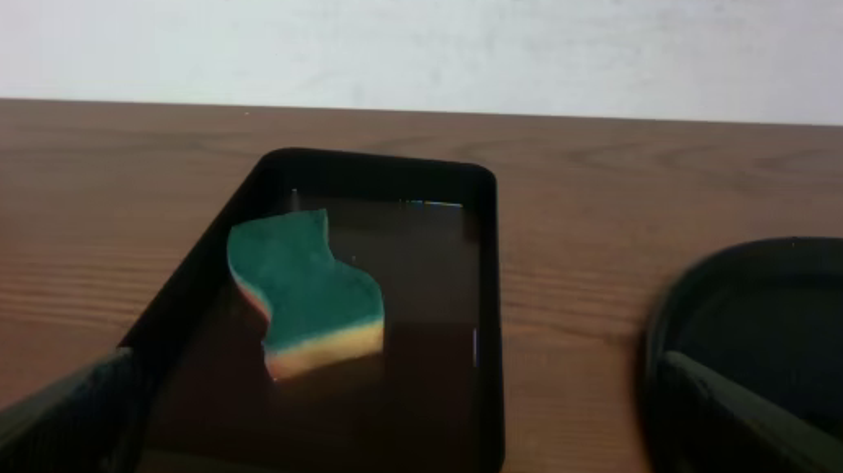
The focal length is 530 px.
Query: Compute the depth of the small rectangular black tray at (397, 421) in camera coordinates. Give it in millimeters.
Result: 268 mm.
Query: Compute the depth of the green sponge at (317, 297) in camera coordinates. Give it in millimeters.
Result: 305 mm.
Query: narrower than 100 mm, the green sponge at (317, 297)?
Result: Yes.
